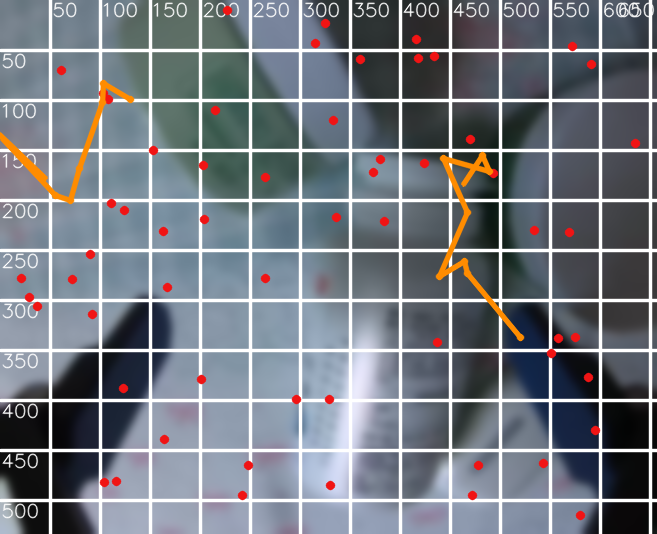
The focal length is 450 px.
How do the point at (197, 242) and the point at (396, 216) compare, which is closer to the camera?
the point at (396, 216)

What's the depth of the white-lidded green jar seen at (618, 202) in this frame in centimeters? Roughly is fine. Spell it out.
nine centimetres

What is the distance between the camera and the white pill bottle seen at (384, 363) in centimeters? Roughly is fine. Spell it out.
eleven centimetres

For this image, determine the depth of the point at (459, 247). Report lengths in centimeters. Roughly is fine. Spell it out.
eleven centimetres

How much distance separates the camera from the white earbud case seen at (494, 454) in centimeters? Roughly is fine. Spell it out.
fifteen centimetres

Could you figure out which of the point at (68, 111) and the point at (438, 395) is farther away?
the point at (68, 111)

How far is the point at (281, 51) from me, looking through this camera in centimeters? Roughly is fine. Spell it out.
eight centimetres

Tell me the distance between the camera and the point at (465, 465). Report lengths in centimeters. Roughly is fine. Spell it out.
fifteen centimetres

